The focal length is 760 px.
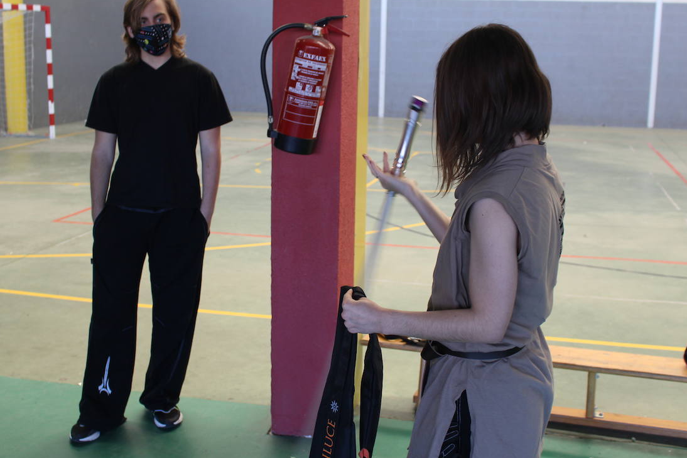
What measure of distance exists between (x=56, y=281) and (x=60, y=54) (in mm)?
10373

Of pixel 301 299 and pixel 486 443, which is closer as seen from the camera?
pixel 486 443

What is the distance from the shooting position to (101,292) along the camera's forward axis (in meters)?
3.15

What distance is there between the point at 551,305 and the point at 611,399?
257 cm

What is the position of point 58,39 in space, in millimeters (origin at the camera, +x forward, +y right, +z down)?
(14561, -5534, -3677)

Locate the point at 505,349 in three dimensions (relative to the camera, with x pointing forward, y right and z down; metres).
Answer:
(1.64, 0.35, 0.26)

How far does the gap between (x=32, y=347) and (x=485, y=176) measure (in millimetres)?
3602

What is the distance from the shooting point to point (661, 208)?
335 inches

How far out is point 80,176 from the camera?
9.87 meters

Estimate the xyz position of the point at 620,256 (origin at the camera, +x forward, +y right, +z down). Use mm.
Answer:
(6616, 2417, 235)

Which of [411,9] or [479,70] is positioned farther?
[411,9]

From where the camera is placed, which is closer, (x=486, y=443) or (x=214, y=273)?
(x=486, y=443)

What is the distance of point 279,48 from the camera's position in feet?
9.76

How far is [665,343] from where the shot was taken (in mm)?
4627

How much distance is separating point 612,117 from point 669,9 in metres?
2.46

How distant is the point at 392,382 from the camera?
4041 mm

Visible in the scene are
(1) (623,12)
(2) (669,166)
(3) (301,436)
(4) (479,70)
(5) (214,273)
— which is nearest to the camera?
(4) (479,70)

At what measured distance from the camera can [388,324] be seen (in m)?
1.62

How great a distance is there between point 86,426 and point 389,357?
1.81m

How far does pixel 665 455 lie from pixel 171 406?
2174mm

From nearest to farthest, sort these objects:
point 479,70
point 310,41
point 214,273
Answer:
point 479,70
point 310,41
point 214,273

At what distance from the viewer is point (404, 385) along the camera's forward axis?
158 inches

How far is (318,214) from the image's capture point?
3069 mm
